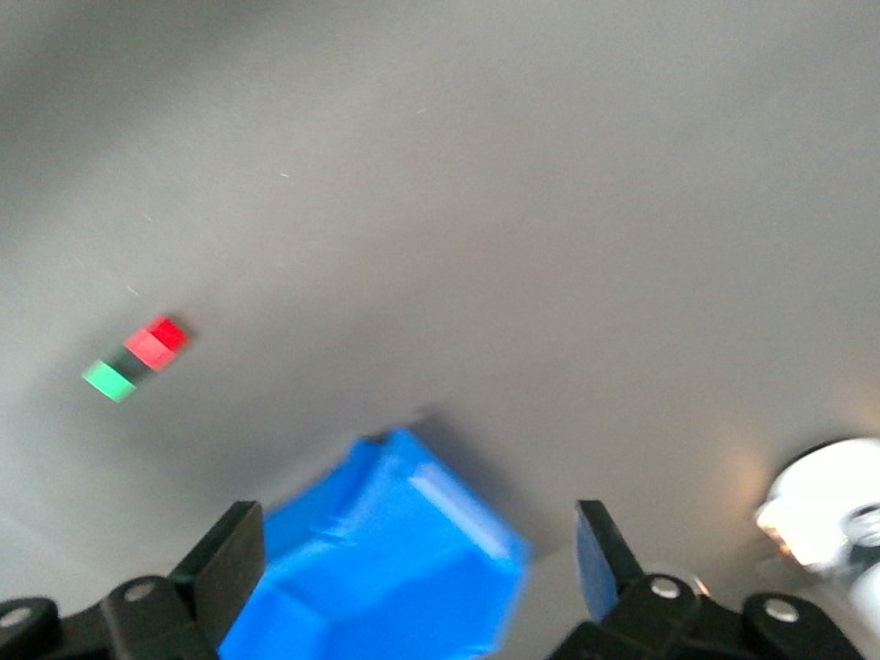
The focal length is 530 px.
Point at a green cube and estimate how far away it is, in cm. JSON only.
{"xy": [102, 377], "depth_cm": 57.0}
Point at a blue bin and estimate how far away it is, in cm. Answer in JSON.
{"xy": [392, 564], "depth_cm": 67.9}
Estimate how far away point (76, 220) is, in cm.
51.3
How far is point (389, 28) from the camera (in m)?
0.444
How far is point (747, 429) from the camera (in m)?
0.631
